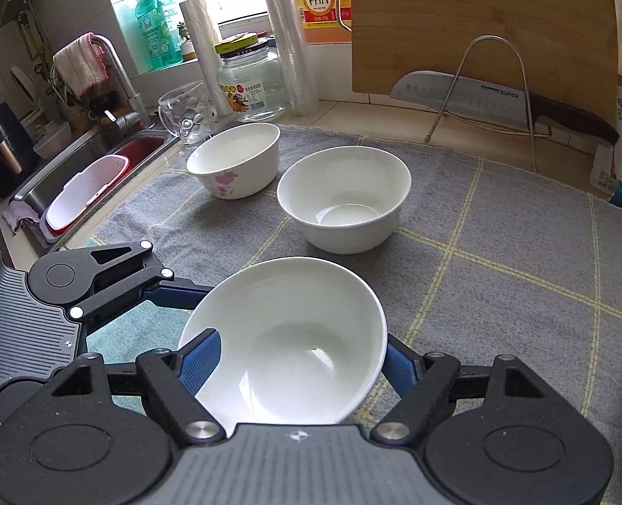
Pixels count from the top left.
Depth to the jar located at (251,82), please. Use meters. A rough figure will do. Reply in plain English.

It's roughly 0.45 m from the lens.

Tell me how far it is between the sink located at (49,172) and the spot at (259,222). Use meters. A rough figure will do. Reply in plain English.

Roughly 0.91 m.

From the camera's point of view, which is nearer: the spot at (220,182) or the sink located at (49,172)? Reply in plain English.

The spot at (220,182) is nearer.

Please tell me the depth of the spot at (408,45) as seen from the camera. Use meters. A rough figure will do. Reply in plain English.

Depth: 0.33 m.

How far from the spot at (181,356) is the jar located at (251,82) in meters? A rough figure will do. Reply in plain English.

About 0.46 m, straight-line.

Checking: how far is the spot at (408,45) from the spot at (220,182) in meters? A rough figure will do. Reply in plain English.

I'd say 0.28 m.

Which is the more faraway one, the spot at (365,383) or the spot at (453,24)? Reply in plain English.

The spot at (453,24) is the more distant one.

